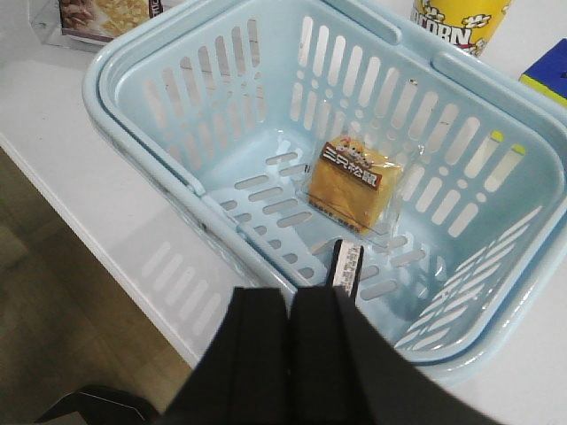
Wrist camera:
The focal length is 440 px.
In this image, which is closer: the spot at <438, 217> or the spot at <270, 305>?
spot at <270, 305>

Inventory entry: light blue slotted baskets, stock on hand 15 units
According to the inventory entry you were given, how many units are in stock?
15 units

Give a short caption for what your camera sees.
Packaged snack in a light blue basket

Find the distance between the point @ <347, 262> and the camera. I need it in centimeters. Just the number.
37.1

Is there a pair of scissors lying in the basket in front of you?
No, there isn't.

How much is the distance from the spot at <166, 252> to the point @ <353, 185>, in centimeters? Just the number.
19.8

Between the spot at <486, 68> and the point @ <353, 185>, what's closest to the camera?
spot at <486, 68>

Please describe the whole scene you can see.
A light blue slotted plastic basket sits on a white table, holding a clear-wrapped snack with an orange-brown pack and a small dark item with pale markings. Other packaged items, including a yellow container and something blue, are around the basket near the top of the view. Dark gripper parts reach in from the bottom, and a brownish floor shows at the lower left.

